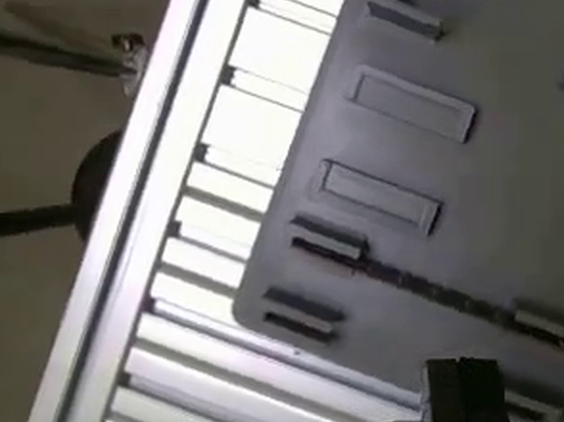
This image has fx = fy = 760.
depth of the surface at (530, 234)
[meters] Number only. 0.344
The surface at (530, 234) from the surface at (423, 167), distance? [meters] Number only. 0.060
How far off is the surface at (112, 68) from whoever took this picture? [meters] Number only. 0.816
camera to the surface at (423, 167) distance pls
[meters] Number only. 0.349
